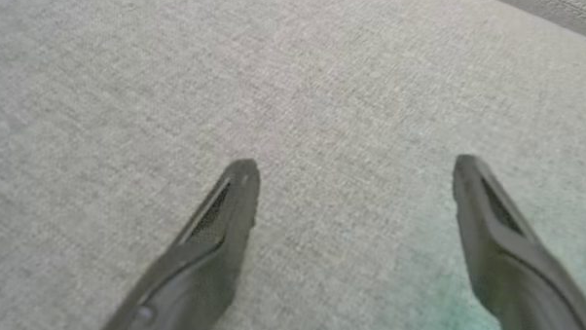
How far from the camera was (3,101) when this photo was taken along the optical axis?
13.1 cm

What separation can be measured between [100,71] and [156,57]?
0.64 inches

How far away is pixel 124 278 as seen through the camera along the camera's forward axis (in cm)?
10.1

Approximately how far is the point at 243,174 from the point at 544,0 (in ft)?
1.294

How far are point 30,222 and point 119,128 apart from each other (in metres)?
0.031

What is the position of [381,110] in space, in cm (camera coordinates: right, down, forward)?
(2.8, -1.7, 14.7)

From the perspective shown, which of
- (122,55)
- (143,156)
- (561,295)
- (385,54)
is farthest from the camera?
(385,54)

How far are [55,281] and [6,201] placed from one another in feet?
0.080

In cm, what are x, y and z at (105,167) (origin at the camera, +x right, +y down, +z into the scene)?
(-4.4, 0.0, 11.9)

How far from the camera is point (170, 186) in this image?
11.8 centimetres

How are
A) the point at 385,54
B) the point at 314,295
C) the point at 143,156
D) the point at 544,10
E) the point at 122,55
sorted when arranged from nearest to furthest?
the point at 314,295 → the point at 143,156 → the point at 122,55 → the point at 385,54 → the point at 544,10

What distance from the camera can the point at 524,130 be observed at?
151 mm

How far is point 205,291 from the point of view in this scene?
8.3 centimetres

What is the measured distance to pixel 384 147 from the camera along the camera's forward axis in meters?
0.136

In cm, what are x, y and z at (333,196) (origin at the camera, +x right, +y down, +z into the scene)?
(1.0, 0.8, 12.2)

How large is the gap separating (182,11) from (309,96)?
6.0cm

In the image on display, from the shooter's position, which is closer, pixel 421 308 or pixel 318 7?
pixel 421 308

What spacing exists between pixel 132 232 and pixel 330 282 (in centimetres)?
4.4

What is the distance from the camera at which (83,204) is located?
0.112m

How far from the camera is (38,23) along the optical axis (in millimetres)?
156

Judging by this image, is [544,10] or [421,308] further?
[544,10]

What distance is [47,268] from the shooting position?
0.101m

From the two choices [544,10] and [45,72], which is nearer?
[45,72]
